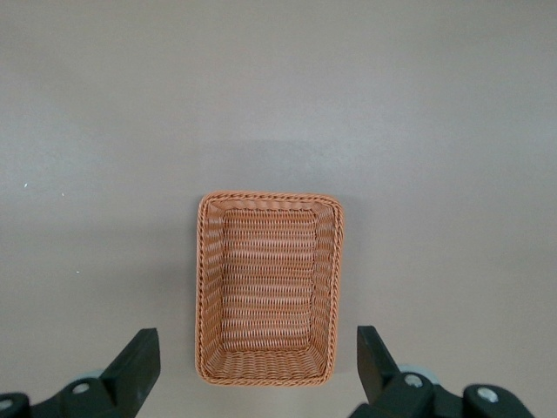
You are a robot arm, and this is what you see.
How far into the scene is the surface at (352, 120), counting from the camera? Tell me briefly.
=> 60.7 cm, roughly.
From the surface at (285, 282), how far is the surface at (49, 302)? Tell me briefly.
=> Roughly 44.1 cm in a straight line.
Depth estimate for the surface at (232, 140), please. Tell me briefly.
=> The surface at (232, 140) sits about 60.3 cm away.
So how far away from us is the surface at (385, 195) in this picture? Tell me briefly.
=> It's 62.1 cm away.
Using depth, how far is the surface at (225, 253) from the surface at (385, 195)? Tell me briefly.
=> roughly 31.5 cm
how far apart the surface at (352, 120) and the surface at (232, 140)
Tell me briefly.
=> Somewhere around 21.9 cm.
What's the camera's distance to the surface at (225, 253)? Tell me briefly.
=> Somewhere near 62.3 cm.
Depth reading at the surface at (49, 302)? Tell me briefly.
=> About 61.9 cm.
